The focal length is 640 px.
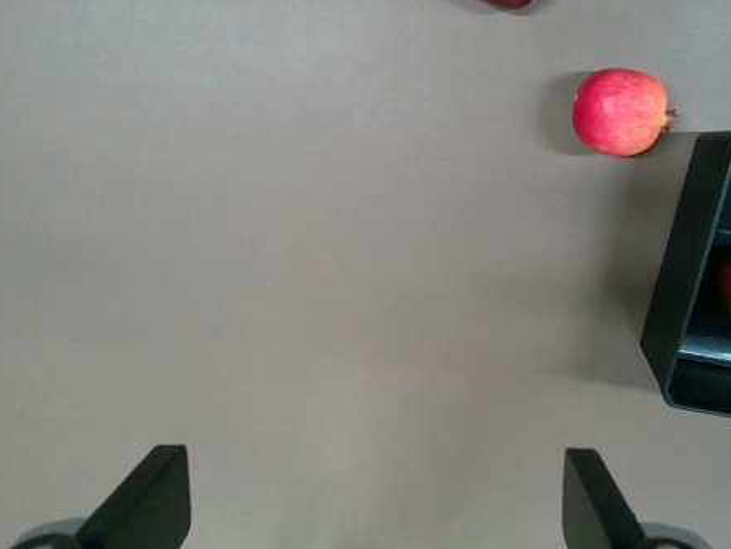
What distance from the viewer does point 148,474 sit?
0.139 meters

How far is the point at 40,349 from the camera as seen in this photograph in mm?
701

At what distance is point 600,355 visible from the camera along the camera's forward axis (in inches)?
24.93

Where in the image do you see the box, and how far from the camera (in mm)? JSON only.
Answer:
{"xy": [680, 283], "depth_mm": 530}

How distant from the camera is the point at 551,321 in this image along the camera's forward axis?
0.628 metres

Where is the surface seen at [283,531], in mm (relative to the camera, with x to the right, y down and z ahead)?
(-90, 285, 732)

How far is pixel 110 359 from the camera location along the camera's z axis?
0.695 metres

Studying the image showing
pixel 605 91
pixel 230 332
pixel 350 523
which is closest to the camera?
pixel 605 91

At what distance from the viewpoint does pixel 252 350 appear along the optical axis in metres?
0.674

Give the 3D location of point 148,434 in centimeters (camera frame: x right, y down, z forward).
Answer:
(-23.3, 17.2, 71.6)

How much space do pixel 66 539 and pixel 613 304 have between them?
1.912 feet

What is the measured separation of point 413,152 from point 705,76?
277mm

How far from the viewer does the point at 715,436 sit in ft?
2.117

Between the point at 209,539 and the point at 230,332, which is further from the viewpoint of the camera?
the point at 209,539

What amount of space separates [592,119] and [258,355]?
401 mm

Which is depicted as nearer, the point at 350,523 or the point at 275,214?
the point at 275,214

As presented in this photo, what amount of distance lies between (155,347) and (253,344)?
0.105 m

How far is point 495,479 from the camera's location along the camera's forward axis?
684 millimetres
